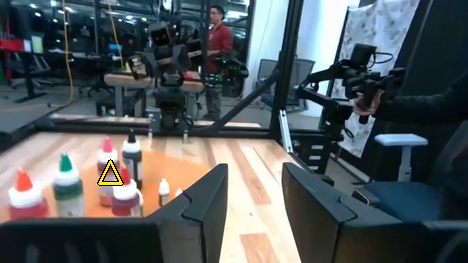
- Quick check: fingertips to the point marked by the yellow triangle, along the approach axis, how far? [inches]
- Still 9.7 inches.
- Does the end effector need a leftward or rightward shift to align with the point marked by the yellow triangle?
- It's left for the point marked by the yellow triangle.
